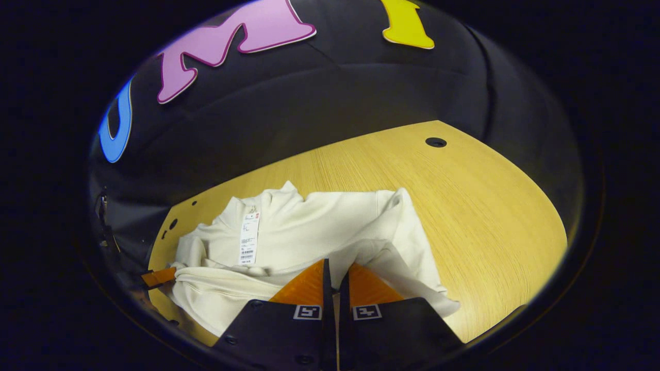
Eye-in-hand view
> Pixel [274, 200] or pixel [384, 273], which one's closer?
pixel [384, 273]
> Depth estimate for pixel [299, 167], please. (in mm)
390 mm
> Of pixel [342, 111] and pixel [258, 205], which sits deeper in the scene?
pixel [342, 111]
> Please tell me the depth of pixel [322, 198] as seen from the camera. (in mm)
265 mm
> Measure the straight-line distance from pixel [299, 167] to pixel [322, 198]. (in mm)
159 mm
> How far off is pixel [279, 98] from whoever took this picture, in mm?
291 mm
